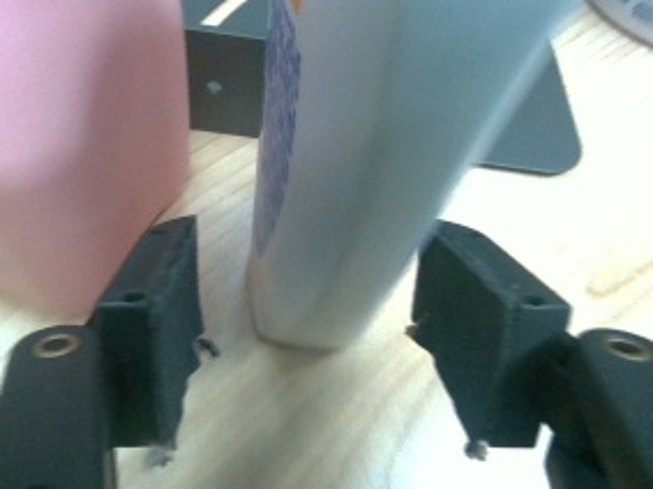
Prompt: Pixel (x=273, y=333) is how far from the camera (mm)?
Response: 132 millimeters

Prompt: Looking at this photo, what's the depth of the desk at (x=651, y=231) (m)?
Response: 0.182 meters

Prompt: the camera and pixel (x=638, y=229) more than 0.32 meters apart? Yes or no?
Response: no

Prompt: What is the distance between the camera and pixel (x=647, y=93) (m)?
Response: 0.222 meters

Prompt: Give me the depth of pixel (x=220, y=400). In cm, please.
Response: 12.7 centimeters

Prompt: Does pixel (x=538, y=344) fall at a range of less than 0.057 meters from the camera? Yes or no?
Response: no

